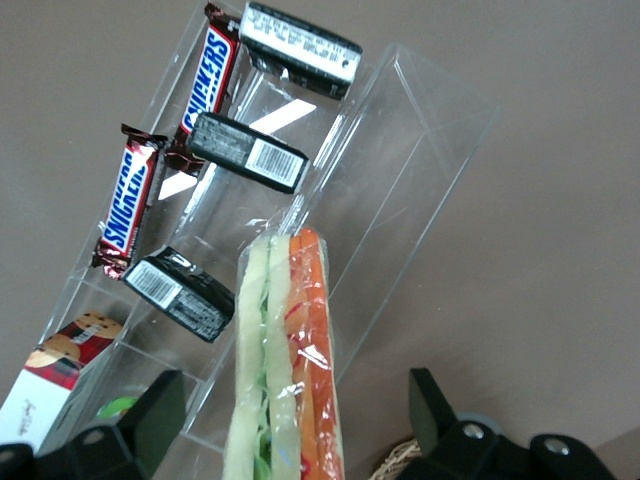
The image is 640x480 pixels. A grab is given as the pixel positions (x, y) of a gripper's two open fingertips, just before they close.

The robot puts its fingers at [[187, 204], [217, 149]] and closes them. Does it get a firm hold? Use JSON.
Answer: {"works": false, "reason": "finger_hits_object"}

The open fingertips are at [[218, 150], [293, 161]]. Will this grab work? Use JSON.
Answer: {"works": false, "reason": "too_narrow"}

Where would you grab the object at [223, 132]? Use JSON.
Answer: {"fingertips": [[241, 190], [271, 120]]}

